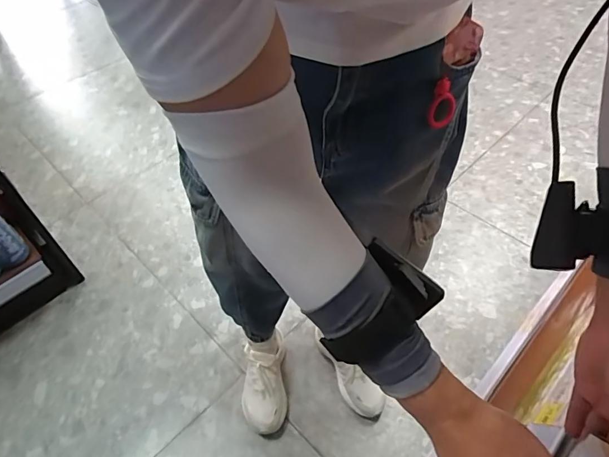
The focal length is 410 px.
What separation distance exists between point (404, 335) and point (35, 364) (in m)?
1.028

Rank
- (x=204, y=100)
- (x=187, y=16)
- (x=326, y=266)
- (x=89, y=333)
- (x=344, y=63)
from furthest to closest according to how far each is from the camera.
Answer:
1. (x=89, y=333)
2. (x=344, y=63)
3. (x=326, y=266)
4. (x=204, y=100)
5. (x=187, y=16)

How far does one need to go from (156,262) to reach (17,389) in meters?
0.442

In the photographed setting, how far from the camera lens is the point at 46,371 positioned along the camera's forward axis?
3.141 ft

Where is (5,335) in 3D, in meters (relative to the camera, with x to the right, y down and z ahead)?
(-0.778, 0.277, 1.040)

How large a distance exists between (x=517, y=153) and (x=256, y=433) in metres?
1.255

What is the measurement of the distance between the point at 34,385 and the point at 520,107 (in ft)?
6.117

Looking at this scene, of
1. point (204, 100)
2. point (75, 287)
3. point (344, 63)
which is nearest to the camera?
point (204, 100)

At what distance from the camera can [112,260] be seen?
117.7 centimetres

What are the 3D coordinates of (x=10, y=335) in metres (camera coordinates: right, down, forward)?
(-0.764, 0.277, 1.040)

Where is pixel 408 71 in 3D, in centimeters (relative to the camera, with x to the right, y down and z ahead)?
(10.2, -15.5, 41.3)

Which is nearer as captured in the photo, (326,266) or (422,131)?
(326,266)

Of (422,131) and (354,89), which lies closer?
(354,89)

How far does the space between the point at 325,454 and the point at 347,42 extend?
2.619 feet

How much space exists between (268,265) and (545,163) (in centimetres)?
141.2

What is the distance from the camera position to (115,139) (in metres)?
1.520

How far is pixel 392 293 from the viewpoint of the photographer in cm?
28.0

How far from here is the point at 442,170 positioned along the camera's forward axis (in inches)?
21.65

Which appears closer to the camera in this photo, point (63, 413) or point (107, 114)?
point (63, 413)

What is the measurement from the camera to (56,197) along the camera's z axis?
1.346 meters

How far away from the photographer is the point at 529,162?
4.706ft

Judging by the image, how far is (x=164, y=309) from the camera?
107.7 cm

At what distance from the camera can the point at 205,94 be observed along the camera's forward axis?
0.206 m
